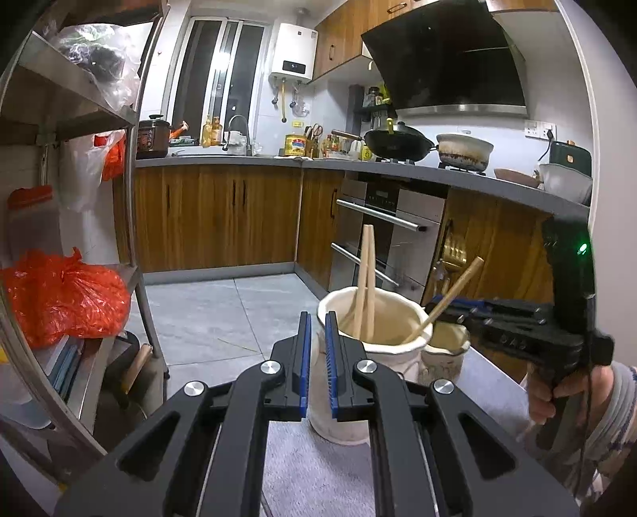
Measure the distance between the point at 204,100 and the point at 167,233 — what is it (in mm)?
1219

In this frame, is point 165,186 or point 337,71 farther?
point 337,71

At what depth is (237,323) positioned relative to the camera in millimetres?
1152

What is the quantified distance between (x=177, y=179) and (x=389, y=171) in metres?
1.127

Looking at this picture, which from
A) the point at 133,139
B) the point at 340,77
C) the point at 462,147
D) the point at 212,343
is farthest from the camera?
the point at 340,77

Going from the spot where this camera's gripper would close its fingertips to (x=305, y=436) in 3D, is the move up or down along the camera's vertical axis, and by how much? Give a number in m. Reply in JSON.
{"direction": "down", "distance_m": 0.132}

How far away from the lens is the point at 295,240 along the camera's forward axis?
1.666 metres

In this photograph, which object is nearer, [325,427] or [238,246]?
[325,427]

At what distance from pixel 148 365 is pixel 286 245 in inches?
46.22

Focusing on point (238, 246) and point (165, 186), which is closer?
point (165, 186)

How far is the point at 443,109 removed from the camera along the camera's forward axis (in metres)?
1.034

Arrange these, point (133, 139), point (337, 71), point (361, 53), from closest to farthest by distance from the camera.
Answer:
point (133, 139)
point (361, 53)
point (337, 71)

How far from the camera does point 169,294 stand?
1277 mm

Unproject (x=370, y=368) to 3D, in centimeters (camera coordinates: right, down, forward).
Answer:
(1.9, 3.8, 7.8)

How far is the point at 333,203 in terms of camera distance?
1.206 meters

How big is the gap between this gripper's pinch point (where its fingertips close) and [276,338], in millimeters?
1023

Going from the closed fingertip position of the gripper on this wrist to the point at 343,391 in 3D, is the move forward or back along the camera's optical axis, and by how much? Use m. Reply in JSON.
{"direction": "back", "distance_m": 0.059}

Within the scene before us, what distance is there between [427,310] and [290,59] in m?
2.115

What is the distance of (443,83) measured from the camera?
89.6cm

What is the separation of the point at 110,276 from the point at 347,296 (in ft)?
1.658

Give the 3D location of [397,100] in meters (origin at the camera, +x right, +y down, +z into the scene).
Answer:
(0.519, -1.014, 1.251)

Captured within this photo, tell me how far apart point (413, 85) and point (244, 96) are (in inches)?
55.35

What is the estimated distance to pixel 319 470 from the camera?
15.4 centimetres

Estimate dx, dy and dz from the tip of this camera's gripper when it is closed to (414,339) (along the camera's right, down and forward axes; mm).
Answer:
(66, 18, 19)

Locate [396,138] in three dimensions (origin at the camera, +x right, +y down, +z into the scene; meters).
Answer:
(0.377, -0.566, 0.997)

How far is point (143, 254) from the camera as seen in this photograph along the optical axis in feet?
4.056

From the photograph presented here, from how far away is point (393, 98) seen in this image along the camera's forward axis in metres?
1.265
